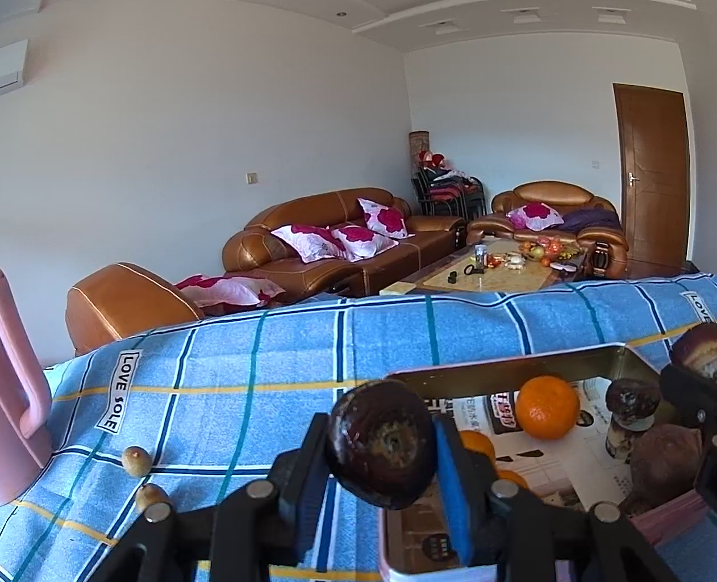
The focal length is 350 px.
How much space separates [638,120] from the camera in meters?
2.61

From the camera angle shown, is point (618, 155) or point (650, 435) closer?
point (650, 435)

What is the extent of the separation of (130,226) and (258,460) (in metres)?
2.23

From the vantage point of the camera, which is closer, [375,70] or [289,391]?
[289,391]

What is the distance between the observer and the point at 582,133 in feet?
10.09

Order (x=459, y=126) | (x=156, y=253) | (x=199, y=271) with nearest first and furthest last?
1. (x=156, y=253)
2. (x=199, y=271)
3. (x=459, y=126)

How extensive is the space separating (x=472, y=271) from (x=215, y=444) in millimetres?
1569

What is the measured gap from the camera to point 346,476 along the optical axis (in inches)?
3.62

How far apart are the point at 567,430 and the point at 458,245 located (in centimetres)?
323.8

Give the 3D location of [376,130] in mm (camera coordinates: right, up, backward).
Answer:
(178, 1859, -3701)

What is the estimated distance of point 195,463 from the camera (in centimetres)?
22.4

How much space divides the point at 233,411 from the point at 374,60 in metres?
4.42

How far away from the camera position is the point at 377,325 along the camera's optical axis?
0.30 m

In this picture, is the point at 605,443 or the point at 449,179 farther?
the point at 449,179

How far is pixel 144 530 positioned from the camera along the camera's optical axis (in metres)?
0.05

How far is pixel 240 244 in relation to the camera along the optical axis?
92.46 inches

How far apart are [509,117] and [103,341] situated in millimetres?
4318

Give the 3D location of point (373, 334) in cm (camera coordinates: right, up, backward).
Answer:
(1.3, -3.7, -29.5)

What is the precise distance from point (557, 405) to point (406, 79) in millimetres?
4920

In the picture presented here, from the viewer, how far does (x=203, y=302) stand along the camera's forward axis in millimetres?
1264

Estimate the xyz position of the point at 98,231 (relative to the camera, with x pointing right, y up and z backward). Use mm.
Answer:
(-1605, 425, -1690)

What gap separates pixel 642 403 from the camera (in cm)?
14.2

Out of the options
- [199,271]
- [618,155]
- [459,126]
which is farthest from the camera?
[459,126]
